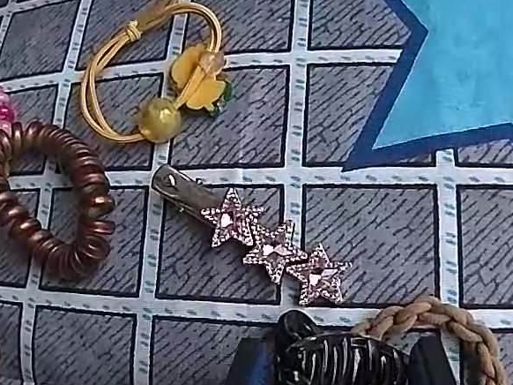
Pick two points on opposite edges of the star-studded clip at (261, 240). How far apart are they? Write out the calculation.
Physical size ≈ 6.3 cm
Edge pixels: (157, 170), (343, 295)
Apparent size = sqrt((343 - 157)^2 + (295 - 170)^2) = 224 px
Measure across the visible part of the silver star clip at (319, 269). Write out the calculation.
Physical size ≈ 1.5 cm
Edge pixels: (318, 244), (322, 300)
Apparent size = sqrt((322 - 318)^2 + (300 - 244)^2) = 56 px
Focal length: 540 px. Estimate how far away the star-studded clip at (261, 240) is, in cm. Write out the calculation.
Depth = focal length * physical size / apparent size = 540 * 6.3 / 224 = 15.2 cm
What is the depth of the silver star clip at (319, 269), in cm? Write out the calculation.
Depth = focal length * physical size / apparent size = 540 * 1.5 / 56 = 14.5 cm
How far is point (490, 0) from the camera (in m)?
0.162
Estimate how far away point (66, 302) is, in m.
0.153
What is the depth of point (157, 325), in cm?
14.8
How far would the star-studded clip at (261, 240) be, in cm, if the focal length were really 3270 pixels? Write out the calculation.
Depth = focal length * physical size / apparent size = 3270 * 6.3 / 224 = 92.0 cm
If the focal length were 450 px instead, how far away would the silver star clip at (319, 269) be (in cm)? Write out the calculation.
Depth = focal length * physical size / apparent size = 450 * 1.5 / 56 = 12.1 cm
